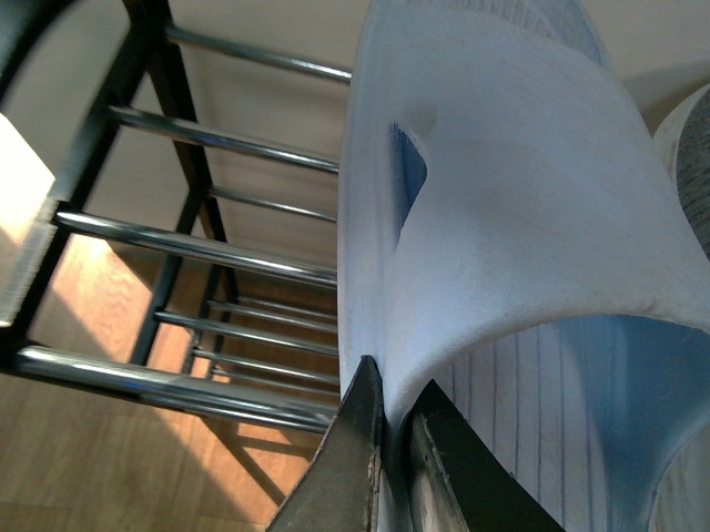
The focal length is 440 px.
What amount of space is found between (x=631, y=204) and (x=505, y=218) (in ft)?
0.100

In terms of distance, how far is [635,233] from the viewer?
0.273ft

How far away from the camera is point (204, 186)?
0.390 metres

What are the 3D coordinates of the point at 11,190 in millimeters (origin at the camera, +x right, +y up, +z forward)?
(-578, 137, 736)

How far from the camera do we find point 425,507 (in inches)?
2.72

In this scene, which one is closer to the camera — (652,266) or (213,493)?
(652,266)

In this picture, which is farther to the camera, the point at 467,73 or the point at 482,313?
the point at 467,73

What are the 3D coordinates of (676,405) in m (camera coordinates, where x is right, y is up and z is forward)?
(0.086, -0.036, 0.118)

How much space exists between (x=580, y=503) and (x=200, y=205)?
1.164 ft

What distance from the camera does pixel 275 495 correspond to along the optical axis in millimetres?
639

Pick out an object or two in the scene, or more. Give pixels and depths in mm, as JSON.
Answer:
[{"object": "shoe", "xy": [499, 222], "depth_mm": 80}]

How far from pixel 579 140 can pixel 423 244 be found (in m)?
0.048

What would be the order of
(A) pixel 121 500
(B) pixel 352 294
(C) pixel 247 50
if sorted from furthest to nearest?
(A) pixel 121 500 → (C) pixel 247 50 → (B) pixel 352 294

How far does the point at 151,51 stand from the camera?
0.250 metres

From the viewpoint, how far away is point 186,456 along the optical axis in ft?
2.099

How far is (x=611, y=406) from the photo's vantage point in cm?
13.7

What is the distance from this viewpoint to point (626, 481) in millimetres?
130

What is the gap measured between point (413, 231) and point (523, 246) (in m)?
0.022
